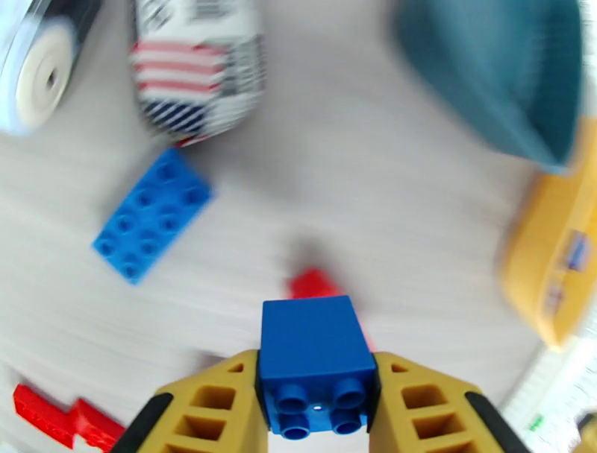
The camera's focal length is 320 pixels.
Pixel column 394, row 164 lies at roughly 184 millimeters from the camera.
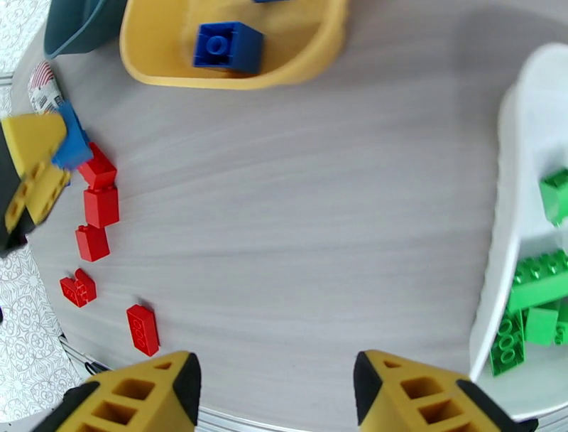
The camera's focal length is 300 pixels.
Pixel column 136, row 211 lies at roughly 291 millimeters from the camera.
